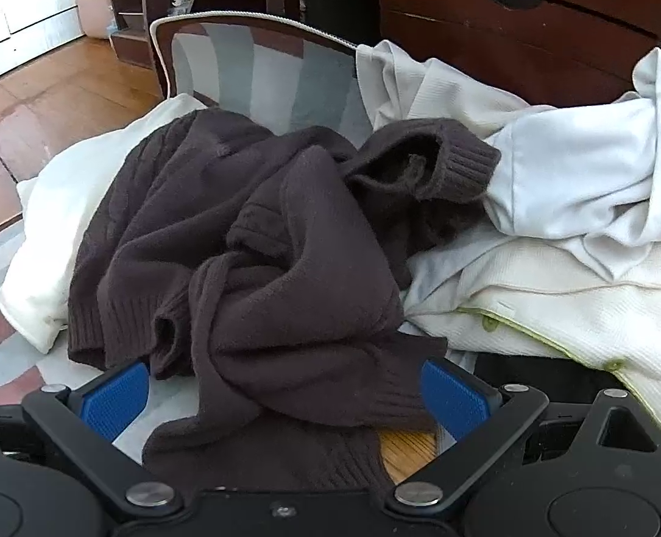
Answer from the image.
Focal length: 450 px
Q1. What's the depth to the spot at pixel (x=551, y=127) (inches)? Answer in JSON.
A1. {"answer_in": 10.2}

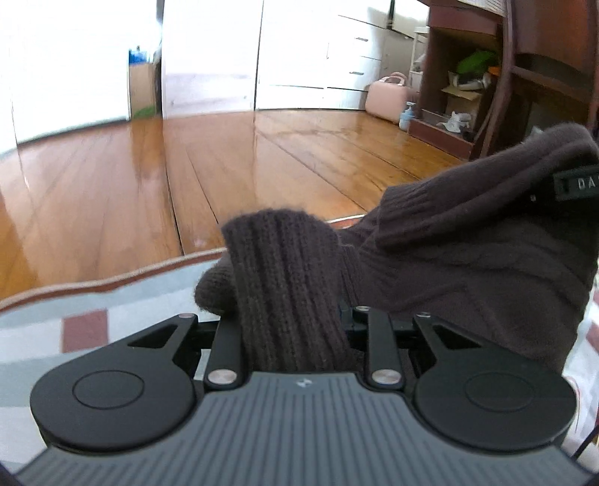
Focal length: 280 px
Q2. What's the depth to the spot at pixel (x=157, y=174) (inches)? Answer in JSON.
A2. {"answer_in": 23.1}

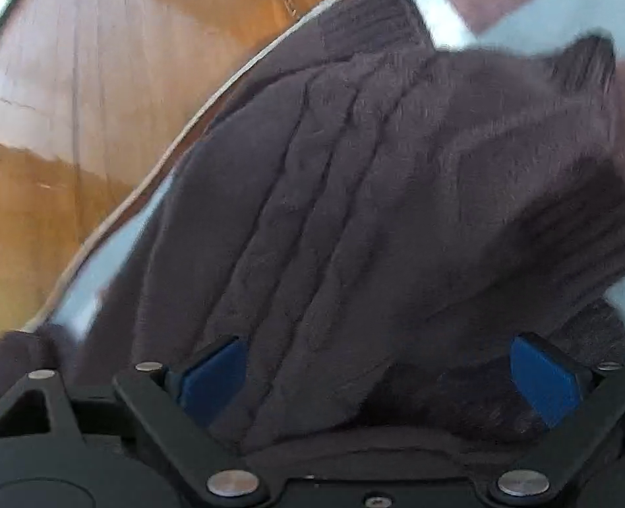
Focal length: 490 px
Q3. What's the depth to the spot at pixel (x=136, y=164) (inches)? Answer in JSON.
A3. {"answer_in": 18.6}

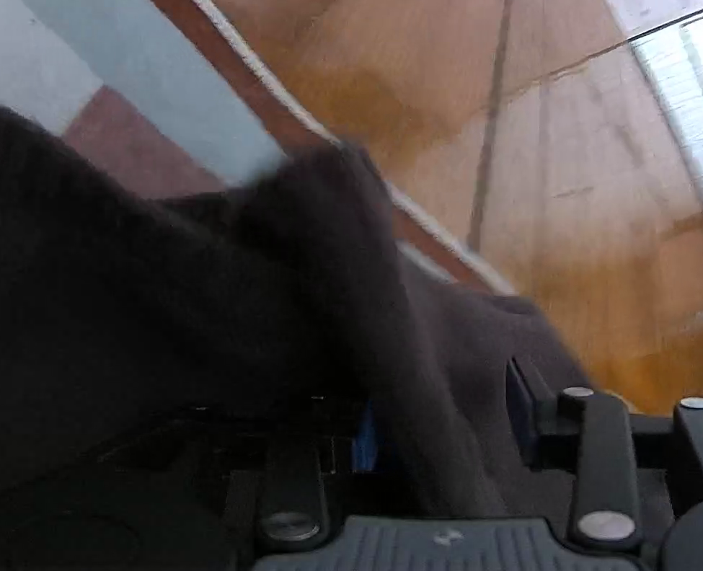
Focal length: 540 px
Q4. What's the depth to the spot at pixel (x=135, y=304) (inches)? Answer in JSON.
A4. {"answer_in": 5.2}

